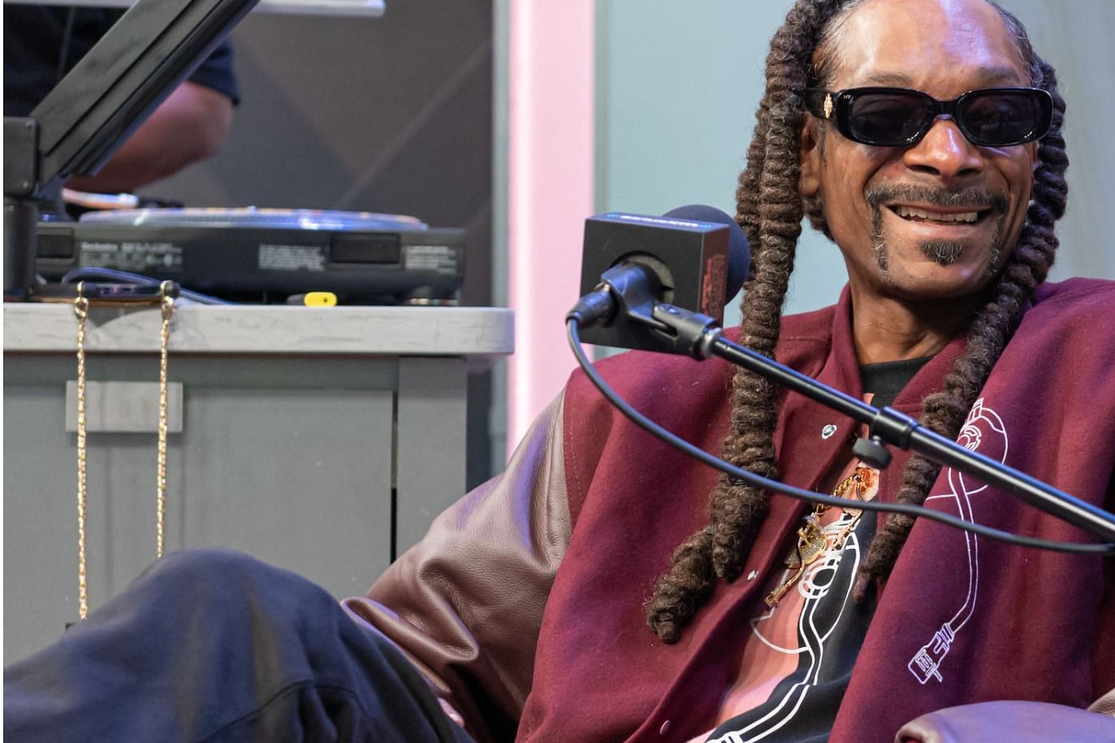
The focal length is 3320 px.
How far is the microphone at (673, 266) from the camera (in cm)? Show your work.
Edges: (580, 277), (747, 277)
Real span across the view ≈ 12.8 cm
Span in the image = 747 - 580 = 167 px
Depth = focal length * real span / span in the image = 3320 * 12.8 / 167 = 254.5 cm
